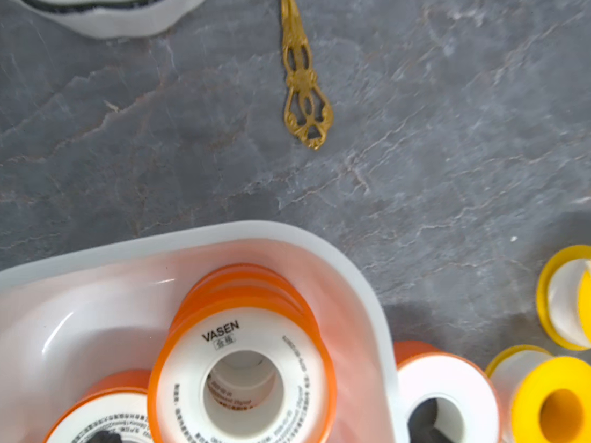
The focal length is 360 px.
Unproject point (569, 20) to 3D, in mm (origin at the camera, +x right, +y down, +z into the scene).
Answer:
(159, -109, 232)

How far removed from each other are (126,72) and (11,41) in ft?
0.181

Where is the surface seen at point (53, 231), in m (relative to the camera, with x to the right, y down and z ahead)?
(-0.119, 0.005, 0.167)

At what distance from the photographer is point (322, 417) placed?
0.449 feet

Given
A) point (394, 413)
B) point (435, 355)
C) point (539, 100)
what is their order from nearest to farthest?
1. point (394, 413)
2. point (435, 355)
3. point (539, 100)

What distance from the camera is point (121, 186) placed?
17.5cm

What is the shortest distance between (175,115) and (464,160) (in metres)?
0.160

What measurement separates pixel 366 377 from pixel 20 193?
17.7 centimetres

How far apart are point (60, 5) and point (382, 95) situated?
154 millimetres

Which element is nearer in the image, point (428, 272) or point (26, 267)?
point (26, 267)

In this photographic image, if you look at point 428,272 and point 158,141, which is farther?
point 428,272

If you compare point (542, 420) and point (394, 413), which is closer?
point (394, 413)

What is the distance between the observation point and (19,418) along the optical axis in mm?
142

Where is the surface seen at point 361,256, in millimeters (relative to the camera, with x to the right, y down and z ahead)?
(35, 18, 199)

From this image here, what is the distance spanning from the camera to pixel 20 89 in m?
0.167

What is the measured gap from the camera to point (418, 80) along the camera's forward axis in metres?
0.211

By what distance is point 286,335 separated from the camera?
136mm

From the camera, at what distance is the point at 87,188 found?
6.75 inches

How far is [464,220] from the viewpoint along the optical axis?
21.3cm

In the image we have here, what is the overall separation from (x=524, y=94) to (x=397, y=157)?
86 millimetres

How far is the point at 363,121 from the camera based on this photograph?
0.203m

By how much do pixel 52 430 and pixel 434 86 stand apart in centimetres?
24.3

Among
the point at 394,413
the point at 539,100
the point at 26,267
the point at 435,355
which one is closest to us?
the point at 26,267
